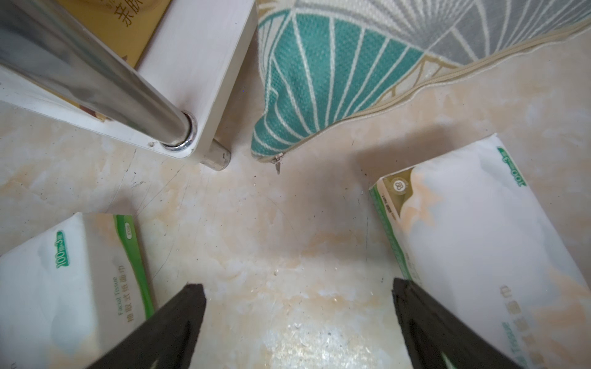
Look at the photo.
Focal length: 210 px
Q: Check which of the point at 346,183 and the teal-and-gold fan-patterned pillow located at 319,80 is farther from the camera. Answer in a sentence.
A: The more distant is the point at 346,183.
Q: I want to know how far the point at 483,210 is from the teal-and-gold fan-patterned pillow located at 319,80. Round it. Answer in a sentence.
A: That's roughly 13 centimeters.
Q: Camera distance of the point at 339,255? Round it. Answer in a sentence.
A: Its depth is about 19 centimeters.
